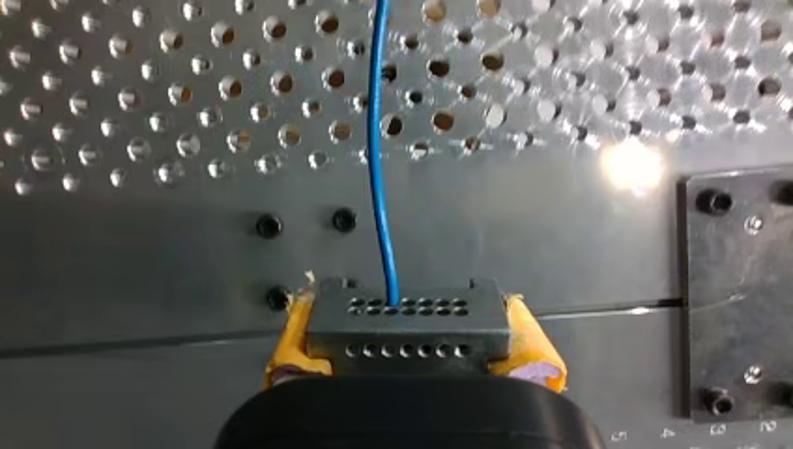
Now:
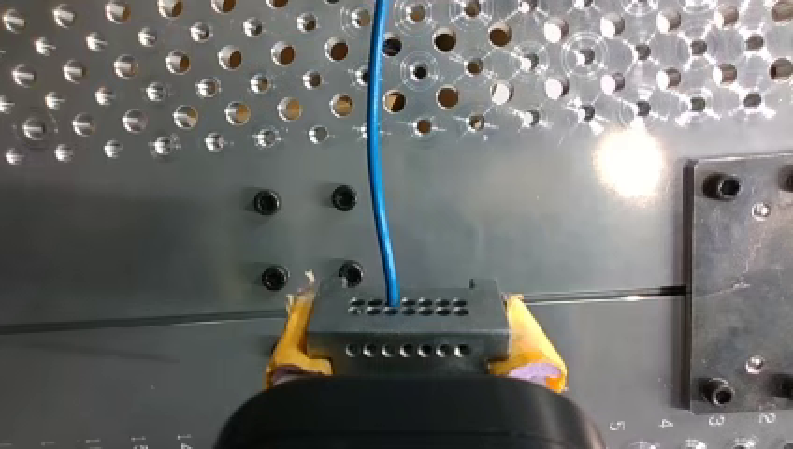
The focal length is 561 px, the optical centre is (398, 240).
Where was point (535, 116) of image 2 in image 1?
[529, 137]
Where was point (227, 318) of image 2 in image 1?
[233, 340]
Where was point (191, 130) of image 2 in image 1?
[194, 157]
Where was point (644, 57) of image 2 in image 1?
[634, 77]
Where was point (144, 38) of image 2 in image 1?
[147, 70]
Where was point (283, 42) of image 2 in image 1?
[281, 71]
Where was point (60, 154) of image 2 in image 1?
[68, 183]
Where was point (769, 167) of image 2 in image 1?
[760, 182]
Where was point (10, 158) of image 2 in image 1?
[19, 187]
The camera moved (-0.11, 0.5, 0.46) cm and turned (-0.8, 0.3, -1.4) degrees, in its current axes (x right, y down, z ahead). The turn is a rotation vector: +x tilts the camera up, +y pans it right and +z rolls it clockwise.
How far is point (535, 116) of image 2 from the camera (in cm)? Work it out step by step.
In image 1: (529, 137)
Lens distortion: small
With the camera's turn undone = (529, 137) rotated by (0.8, -0.3, 1.4) degrees = (529, 132)
Disparity in y = 132 - 116 = 16 px
Pixels from centre = 132 - 240 = -108 px
Depth = (focal length * move down - pixels from centre * move ahead) / disparity = (561 * 0.5 - (-108) * 0.46) / 16 = (280.5 - (-49.68)) / 16 = 330.18 / 16 = 20.6 cm
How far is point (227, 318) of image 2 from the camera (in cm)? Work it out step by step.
In image 1: (233, 340)
Lens distortion: small
With the camera's turn undone = (233, 340) rotated by (0.8, -0.3, 1.4) degrees = (228, 328)
Disparity in y = 328 - 318 = 10 px
Pixels from centre = 328 - 240 = 88 px
Depth = (focal length * move down - pixels from centre * move ahead) / disparity = (561 * 0.5 - 88 * 0.46) / 10 = (280.5 - 40.48) / 10 = 240.02 / 10 = 24.0 cm
